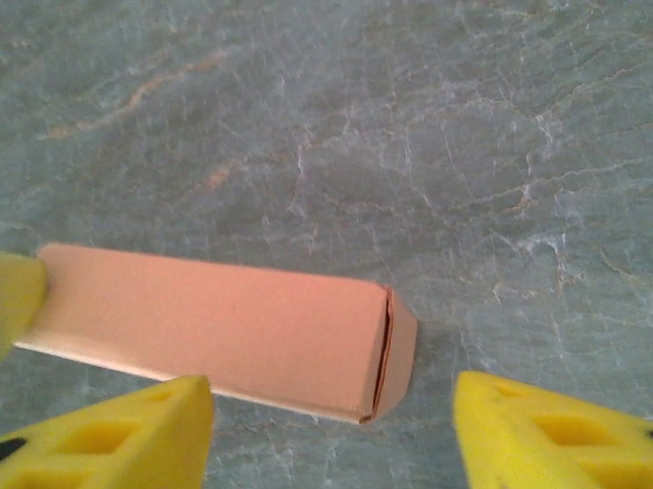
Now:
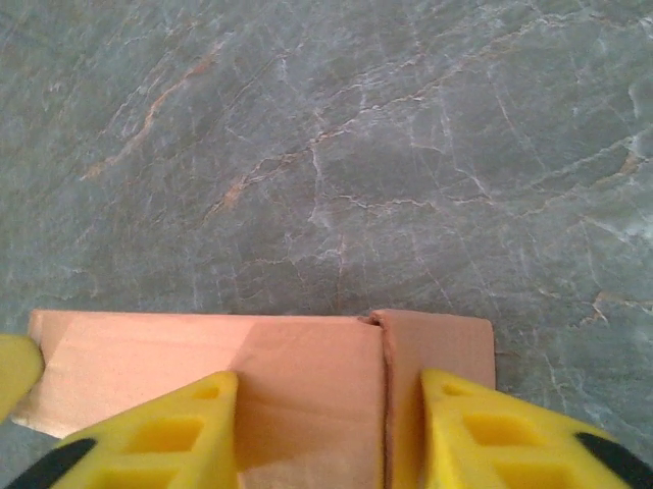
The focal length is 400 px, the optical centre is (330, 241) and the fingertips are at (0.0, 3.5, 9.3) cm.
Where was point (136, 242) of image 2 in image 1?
[100, 207]
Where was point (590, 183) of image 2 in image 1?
[498, 211]
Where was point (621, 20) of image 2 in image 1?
[526, 113]
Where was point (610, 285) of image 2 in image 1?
[504, 278]
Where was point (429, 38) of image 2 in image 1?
[402, 92]
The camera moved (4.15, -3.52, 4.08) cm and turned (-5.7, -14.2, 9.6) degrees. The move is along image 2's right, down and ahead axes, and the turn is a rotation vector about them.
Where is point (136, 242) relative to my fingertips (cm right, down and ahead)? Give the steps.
Same point in image 1: (100, 207)
Lens distortion: small
With the camera's turn undone = (100, 207) rotated by (5.7, 14.2, -9.6) degrees = (211, 200)
Parallax in x = 211 - 136 = 75 px
Pixels from centre = 211 - 330 = -119 px
Depth = (focal length × move right - pixels from centre × move ahead) / parallax = (400 × 4.15 - (-119) × 4.08) / 75 = (1660 - (-485.52)) / 75 = 2145.52 / 75 = 28.6 cm
Right of the camera ≈ -14.1 cm
Down from the camera ≈ 0.1 cm
From the fingertips = (right, down, depth) - fingertips = (-14.1, 0.1, 28.6) - (0.0, 3.5, 9.3) = (-14.1, -3.4, 19.3) cm
If I closed now, would that point be between the fingertips? no
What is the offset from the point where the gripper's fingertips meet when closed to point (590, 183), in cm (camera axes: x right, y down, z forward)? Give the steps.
Same point in image 1: (498, 211)
Lens distortion: small
With the camera's turn undone = (498, 211) rotated by (5.7, 14.2, -9.6) degrees = (622, 121)
Parallax in y = 121 - 183 = -62 px
Pixels from centre = 121 - 241 = -120 px
Depth = (focal length × move down - pixels from centre × move ahead) / parallax = (400 × (-3.52) - (-120) × 4.08) / (-62) = (-1408 - (-489.6)) / (-62) = -918.4 / (-62) = 14.8 cm
Right of the camera = (x - centre x) × depth / focal length = (590 - 330) × 14.8 / 400 = 9.6 cm
Down from the camera = (y - centre y) × depth / focal length = (183 - 241) × 14.8 / 400 = -2.1 cm
From the fingertips = (right, down, depth) - fingertips = (9.6, -2.1, 14.8) - (0.0, 3.5, 9.3) = (9.6, -5.6, 5.5) cm
If I closed now, would that point be between the fingertips? no
